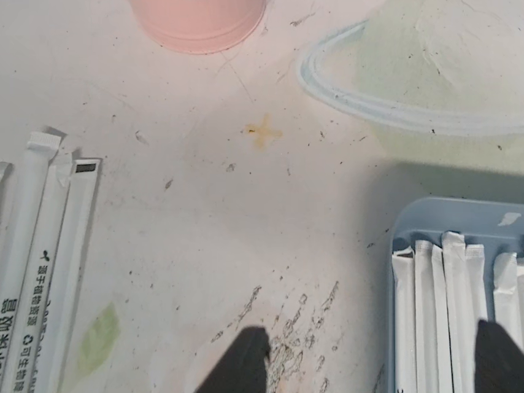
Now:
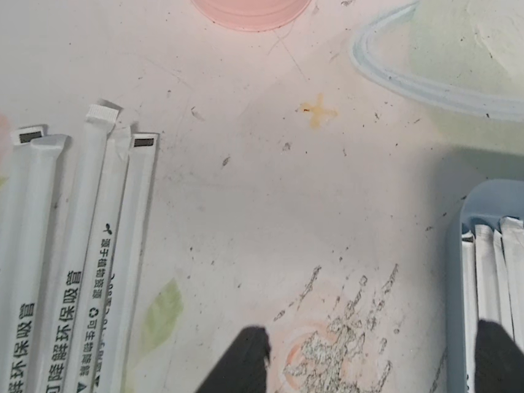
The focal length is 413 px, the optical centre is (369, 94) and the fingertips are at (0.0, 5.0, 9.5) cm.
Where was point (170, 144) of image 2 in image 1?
[113, 169]
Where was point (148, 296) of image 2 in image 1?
[85, 322]
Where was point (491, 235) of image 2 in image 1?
[430, 250]
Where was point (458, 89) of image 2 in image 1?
[405, 106]
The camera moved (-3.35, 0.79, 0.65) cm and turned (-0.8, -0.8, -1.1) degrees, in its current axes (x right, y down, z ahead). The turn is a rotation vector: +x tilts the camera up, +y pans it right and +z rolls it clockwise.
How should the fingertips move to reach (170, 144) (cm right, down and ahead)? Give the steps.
Match in image 1: (113, 169)
Lens distortion: small
Corrected for the turn = (113, 169) rotated by (0.8, 0.8, 1.1) degrees = (120, 158)
Disparity in x = 120 - 170 = -50 px
Pixels from centre = 120 - 369 = -249 px
Depth = (focal length * move right - pixels from centre * move ahead) / disparity = (413 * (-3.35) - (-249) * 0.65) / (-50) = (-1383.55 - (-161.85)) / (-50) = -1221.7 / (-50) = 24.4 cm
Right of the camera ≈ -11.7 cm
Down from the camera ≈ 2.7 cm
Offset = (right, down, depth) - fingertips = (-11.7, 2.7, 24.4) - (0.0, 5.0, 9.5) = (-11.7, -2.3, 14.9) cm
Between the fingers? no
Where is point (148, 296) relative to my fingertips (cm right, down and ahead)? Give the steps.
Match in image 1: (85, 322)
Lens distortion: small
Corrected for the turn = (85, 322) rotated by (0.8, 0.8, 1.1) degrees = (91, 307)
Disparity in x = 91 - 148 = -57 px
Pixels from centre = 91 - 369 = -278 px
Depth = (focal length * move right - pixels from centre * move ahead) / disparity = (413 * (-3.35) - (-278) * 0.65) / (-57) = (-1383.55 - (-180.7)) / (-57) = -1202.85 / (-57) = 21.1 cm
Right of the camera ≈ -11.3 cm
Down from the camera ≈ 9.6 cm
Offset = (right, down, depth) - fingertips = (-11.3, 9.6, 21.1) - (0.0, 5.0, 9.5) = (-11.3, 4.6, 11.6) cm
Between the fingers? no
